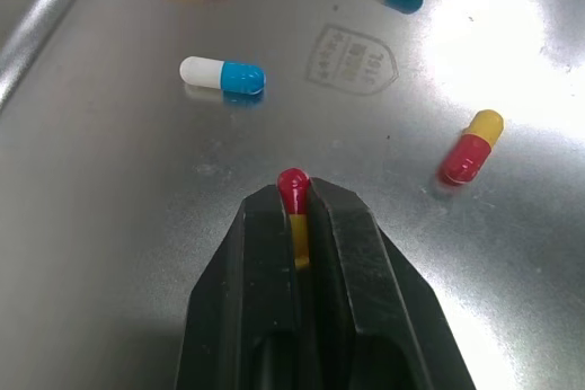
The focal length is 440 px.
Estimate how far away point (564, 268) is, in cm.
9.5
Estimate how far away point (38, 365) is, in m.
0.092
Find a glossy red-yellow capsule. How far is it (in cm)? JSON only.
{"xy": [466, 158], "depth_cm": 10.2}
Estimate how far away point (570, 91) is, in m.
0.111
